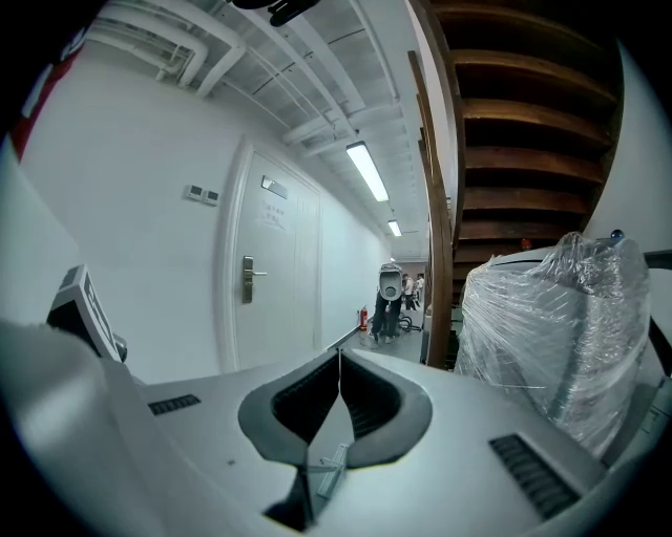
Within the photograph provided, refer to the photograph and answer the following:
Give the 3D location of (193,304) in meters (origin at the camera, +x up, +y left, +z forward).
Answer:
(-0.209, 0.867, 0.733)

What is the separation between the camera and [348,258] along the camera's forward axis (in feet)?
8.49

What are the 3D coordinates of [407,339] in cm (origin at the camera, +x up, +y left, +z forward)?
(-119.8, -117.7, 245.9)

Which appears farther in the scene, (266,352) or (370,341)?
(370,341)

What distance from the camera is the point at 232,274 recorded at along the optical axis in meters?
0.96

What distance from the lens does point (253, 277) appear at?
112.2 centimetres

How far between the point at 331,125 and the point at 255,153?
72.8 centimetres

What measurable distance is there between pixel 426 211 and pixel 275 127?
3462 millimetres

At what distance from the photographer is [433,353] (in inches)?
43.98

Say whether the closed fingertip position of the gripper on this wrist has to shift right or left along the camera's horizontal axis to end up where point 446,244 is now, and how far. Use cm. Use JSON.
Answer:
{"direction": "right", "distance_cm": 88.2}

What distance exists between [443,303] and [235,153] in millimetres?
2005

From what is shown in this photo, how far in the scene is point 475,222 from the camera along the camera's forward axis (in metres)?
0.99

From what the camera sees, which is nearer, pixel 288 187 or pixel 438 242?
pixel 438 242

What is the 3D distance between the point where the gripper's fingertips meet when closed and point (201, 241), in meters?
1.10

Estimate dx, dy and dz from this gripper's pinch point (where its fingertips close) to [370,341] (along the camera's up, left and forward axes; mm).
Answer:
(-1148, -522, 2373)

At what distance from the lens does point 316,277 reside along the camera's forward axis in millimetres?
1825

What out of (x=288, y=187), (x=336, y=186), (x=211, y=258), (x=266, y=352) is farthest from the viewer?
(x=336, y=186)

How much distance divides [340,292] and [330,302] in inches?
12.59

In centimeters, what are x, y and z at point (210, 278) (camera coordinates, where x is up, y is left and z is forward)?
(-5.6, 81.3, 83.6)

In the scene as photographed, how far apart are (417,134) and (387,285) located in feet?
6.54

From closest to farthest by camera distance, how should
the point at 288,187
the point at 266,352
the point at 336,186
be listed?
the point at 266,352 < the point at 288,187 < the point at 336,186

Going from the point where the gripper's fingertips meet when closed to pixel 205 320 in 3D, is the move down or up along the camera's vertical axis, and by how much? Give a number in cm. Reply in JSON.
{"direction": "down", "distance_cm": 26.5}

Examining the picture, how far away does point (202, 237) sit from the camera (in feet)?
2.58

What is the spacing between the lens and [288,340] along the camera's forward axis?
1418 mm

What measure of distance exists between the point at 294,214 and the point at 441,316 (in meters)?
1.63

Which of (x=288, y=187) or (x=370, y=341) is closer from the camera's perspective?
(x=288, y=187)

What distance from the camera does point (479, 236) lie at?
978 mm
